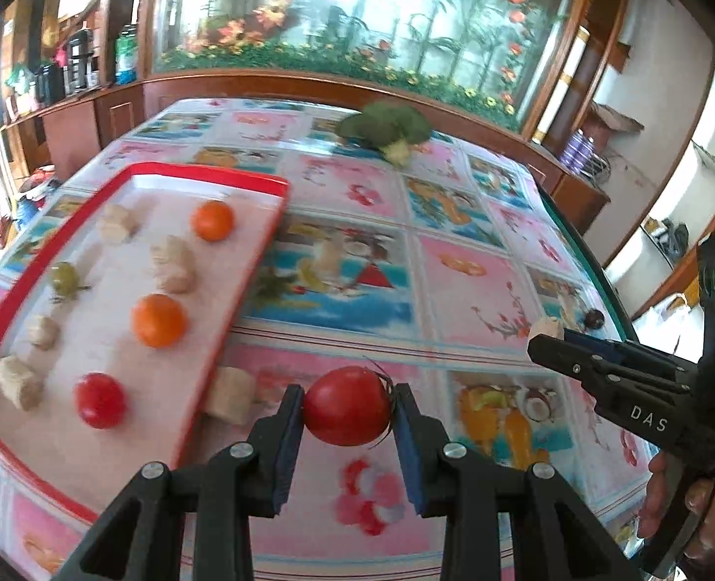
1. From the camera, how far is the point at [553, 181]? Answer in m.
roughly 1.164 m
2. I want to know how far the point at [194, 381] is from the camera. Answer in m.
roughly 0.151 m
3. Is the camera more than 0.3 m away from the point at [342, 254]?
nope
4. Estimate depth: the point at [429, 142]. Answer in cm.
roughly 49.9 cm
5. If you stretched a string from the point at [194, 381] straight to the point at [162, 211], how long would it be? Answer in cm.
roughly 18.4 cm
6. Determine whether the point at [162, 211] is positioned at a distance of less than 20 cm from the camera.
nope
